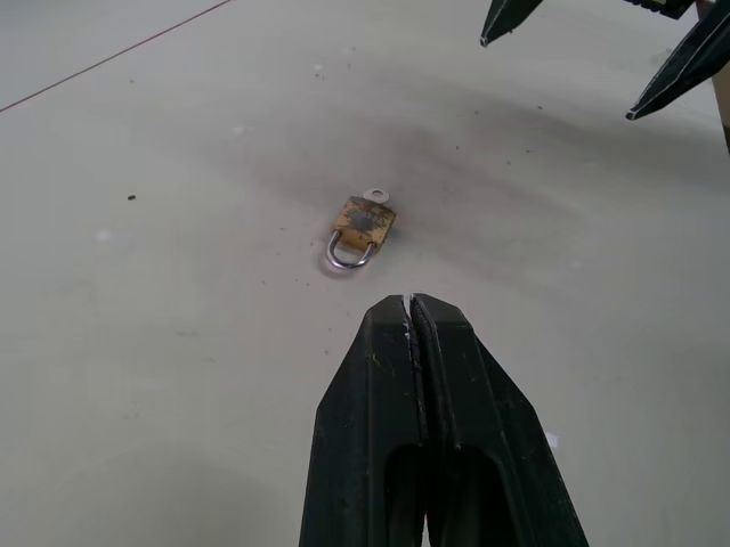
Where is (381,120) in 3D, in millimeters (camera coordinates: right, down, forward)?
(9, -91, 264)

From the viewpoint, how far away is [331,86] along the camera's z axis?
27.7 centimetres

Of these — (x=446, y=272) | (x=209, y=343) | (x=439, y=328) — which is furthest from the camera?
(x=446, y=272)

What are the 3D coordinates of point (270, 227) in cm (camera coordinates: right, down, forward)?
(-4.1, -2.1, 19.5)

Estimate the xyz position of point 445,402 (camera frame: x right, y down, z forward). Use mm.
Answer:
(11, 18, 63)

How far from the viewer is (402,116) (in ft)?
0.88

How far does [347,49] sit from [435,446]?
30.2 centimetres

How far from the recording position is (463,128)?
0.892 feet

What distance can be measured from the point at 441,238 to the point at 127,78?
190mm

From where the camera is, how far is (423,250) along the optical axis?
200 millimetres

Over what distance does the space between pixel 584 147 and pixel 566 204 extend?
0.205 feet

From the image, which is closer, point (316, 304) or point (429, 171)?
point (316, 304)

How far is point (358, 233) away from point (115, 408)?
109mm

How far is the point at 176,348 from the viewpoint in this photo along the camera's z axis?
0.15 meters

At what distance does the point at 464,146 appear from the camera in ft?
0.85

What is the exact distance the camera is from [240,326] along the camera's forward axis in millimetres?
159

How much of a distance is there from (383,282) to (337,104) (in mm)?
135

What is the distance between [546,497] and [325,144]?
214mm

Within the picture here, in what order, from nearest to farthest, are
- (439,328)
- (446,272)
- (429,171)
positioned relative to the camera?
(439,328)
(446,272)
(429,171)

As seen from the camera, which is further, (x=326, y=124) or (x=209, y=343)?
(x=326, y=124)

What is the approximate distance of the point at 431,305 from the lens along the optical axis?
8.3 cm

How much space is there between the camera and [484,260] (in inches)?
7.88

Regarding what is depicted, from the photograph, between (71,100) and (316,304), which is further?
(71,100)
